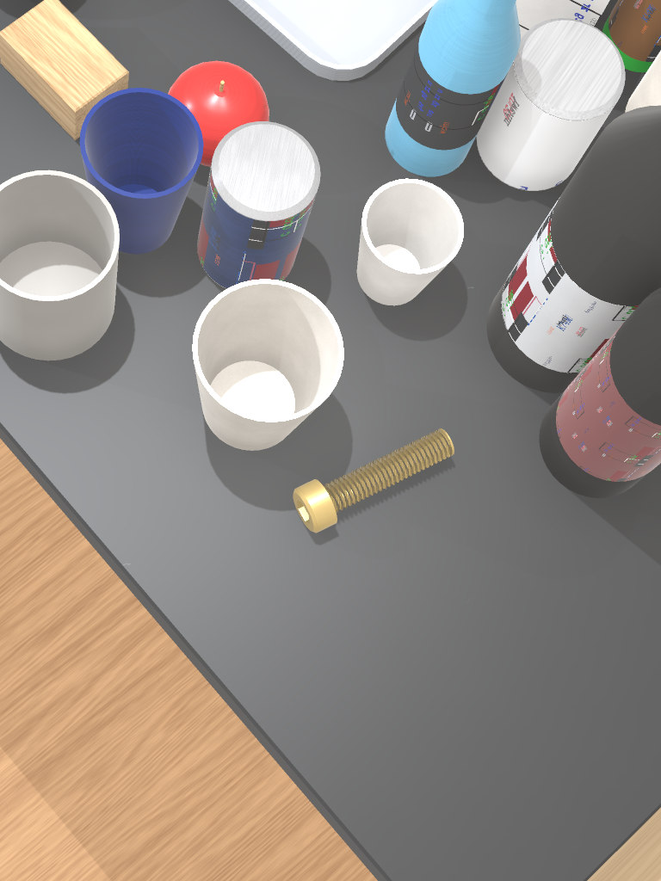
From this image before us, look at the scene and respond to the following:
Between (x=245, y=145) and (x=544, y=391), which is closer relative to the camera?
(x=245, y=145)

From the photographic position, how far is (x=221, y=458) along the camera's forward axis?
1048 millimetres

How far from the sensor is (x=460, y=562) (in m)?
1.052

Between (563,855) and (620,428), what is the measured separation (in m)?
0.267

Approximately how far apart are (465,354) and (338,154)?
0.166 metres

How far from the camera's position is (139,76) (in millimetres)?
1121

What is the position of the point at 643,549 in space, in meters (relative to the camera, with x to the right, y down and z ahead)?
(0.205, 0.071, 1.074)

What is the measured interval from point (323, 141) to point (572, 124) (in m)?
0.180

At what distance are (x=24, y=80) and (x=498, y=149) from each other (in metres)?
0.322

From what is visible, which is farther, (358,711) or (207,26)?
(207,26)

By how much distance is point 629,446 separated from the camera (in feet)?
3.211

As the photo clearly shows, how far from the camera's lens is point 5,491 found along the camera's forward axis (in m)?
1.972

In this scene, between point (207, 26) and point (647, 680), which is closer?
point (647, 680)

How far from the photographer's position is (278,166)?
38.61 inches

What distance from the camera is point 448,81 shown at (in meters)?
1.015

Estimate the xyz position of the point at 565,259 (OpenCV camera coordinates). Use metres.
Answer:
(0.135, -0.105, 0.944)

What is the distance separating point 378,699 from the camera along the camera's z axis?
1.017m
